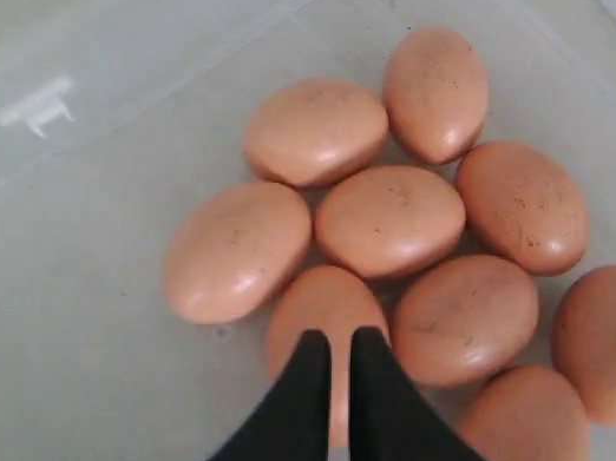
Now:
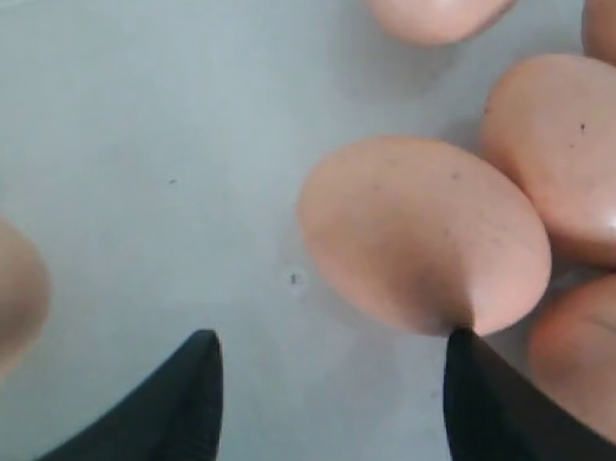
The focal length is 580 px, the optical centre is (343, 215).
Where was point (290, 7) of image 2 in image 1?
[184, 141]
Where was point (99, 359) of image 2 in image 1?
[121, 415]
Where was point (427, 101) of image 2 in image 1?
hidden
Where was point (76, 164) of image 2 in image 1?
[69, 293]
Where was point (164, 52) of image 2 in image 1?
[107, 199]
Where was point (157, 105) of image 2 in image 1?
[112, 237]
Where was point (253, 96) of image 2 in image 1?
[175, 209]
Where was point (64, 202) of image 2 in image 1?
[68, 320]
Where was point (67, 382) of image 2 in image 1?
[105, 436]
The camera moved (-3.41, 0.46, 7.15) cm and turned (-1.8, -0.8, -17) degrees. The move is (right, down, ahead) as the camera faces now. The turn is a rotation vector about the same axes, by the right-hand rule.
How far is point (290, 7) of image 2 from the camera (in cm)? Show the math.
Same point in image 1: (184, 141)
Lens distortion: small
Corrected for the turn = (184, 141) rotated by (1.8, 0.8, 17) degrees = (223, 81)
Shift in y = 81 - 7 = 74 px
Pixels from centre = 81 - 215 = -134 px
Depth = (focal length × move down - pixels from centre × move ahead) / shift = (580 × 0.46 - (-134) × 7.15) / 74 = (266.8 - (-958.1)) / 74 = 1224.9 / 74 = 16.6 cm
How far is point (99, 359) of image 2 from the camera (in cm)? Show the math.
Same point in image 1: (121, 415)
Lens distortion: small
Corrected for the turn = (121, 415) rotated by (1.8, 0.8, 17) degrees = (87, 323)
Shift in y = 323 - 359 = -36 px
Pixels from centre = 323 - 215 = 108 px
Depth = (focal length × move down - pixels from centre × move ahead) / shift = (580 × 0.46 - 108 × 7.15) / (-36) = (266.8 - 772.2) / (-36) = -505.4 / (-36) = 14.0 cm
